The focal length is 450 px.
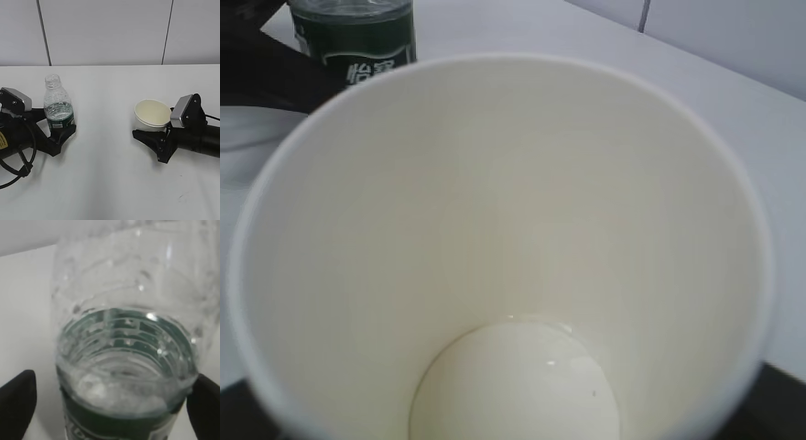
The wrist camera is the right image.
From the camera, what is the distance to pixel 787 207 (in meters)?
0.255

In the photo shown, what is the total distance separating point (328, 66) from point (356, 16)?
0.029 metres

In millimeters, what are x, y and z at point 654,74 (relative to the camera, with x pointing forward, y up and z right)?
(397, 113, 123)

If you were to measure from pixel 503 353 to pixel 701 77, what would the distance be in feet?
1.096

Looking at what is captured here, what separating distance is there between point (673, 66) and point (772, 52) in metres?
0.079

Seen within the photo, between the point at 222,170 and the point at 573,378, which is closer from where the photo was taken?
the point at 573,378

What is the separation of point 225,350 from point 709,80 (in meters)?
0.391

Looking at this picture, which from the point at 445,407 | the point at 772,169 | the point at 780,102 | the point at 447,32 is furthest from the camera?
the point at 447,32

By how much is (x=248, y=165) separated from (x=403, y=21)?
129mm

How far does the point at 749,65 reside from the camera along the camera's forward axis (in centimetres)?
39.3

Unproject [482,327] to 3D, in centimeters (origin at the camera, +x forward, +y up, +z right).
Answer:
(16.2, -4.5, -1.2)

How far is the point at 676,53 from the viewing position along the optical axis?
43.6cm

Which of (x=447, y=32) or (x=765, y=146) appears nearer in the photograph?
(x=765, y=146)

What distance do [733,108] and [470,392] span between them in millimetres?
307

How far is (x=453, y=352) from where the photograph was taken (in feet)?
0.511

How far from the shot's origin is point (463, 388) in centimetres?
14.8

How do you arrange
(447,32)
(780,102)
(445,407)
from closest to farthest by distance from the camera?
(445,407), (780,102), (447,32)

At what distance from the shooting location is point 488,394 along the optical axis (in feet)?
0.482

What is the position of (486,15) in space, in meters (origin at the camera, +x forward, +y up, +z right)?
(0.502, 0.208, -0.032)

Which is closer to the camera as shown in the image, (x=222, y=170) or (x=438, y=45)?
(x=222, y=170)

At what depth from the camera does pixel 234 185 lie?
24.9cm

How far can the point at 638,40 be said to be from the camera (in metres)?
0.457

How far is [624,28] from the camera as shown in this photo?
483 millimetres
